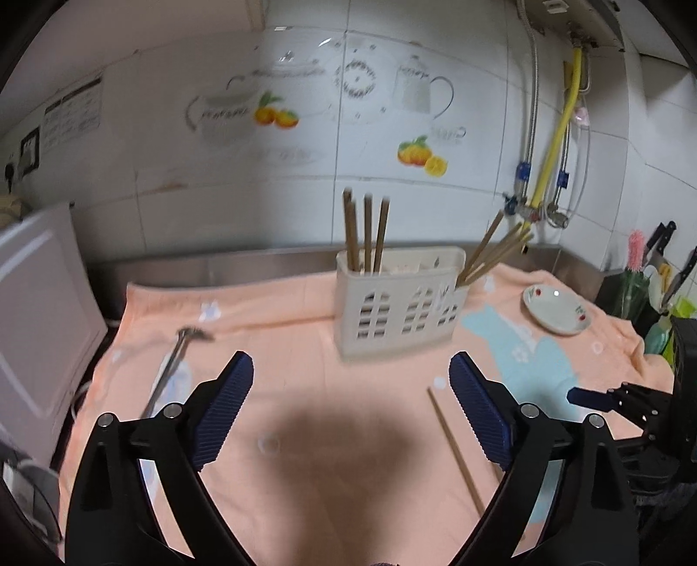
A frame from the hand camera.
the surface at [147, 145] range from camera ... 11.0 in.
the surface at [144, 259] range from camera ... 13.6 in.
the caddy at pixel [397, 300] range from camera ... 12.6 in.
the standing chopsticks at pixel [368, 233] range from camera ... 9.7 in.
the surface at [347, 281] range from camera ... 11.6 in.
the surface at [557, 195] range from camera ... 18.4 in.
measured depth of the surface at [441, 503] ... 7.3 in.
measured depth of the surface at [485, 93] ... 14.3 in.
